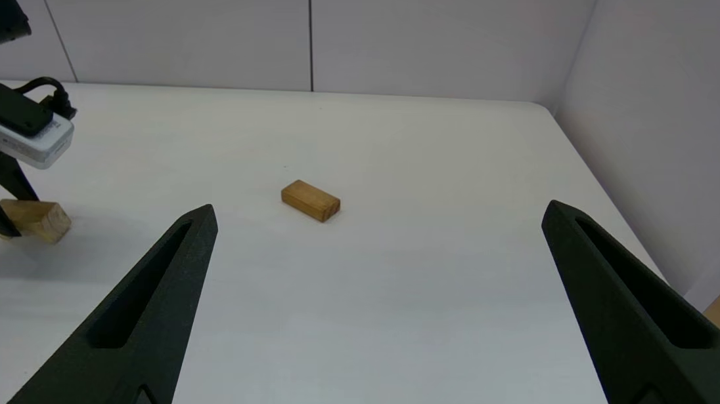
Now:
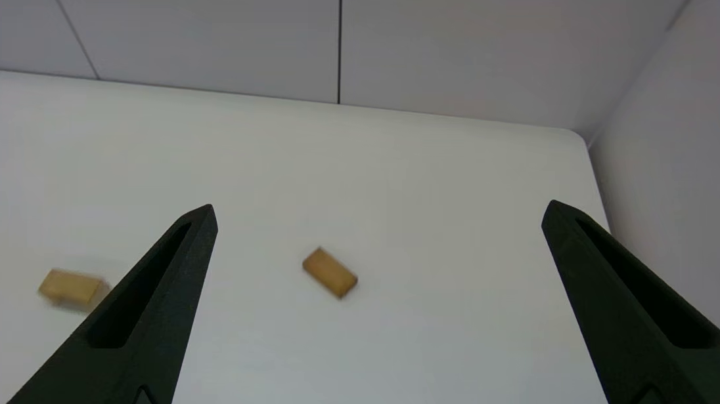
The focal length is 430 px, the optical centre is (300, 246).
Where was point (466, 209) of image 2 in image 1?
[449, 156]
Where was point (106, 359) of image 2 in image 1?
on the gripper
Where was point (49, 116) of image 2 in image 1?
hidden
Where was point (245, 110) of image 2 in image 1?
[217, 97]
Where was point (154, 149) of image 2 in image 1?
[123, 130]
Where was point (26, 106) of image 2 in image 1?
hidden
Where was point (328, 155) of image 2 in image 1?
[302, 123]
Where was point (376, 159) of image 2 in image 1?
[351, 124]
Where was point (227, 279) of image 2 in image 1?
hidden
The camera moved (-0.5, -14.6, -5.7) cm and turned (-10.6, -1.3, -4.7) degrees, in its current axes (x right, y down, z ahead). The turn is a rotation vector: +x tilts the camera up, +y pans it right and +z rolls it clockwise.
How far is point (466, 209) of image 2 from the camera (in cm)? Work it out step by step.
Match in image 1: (449, 156)
Lens distortion: small
With the camera's turn undone = (449, 156) rotated by (10.6, 1.3, 4.7) degrees = (480, 82)
Parallax in y = 82 - 209 = -127 px
Pixels from centre = 82 - 246 = -164 px
Depth = (focal length · move down - pixels from centre · move ahead) / parallax = (430 · (-14.6) - (-164) · (-5.7)) / (-127) = (-6278 - 934.8) / (-127) = -7212.8 / (-127) = 56.8 cm
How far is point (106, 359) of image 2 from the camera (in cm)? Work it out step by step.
Match in image 1: it moves with the camera, so can't triangulate
Estimated depth ≈ 7.3 cm
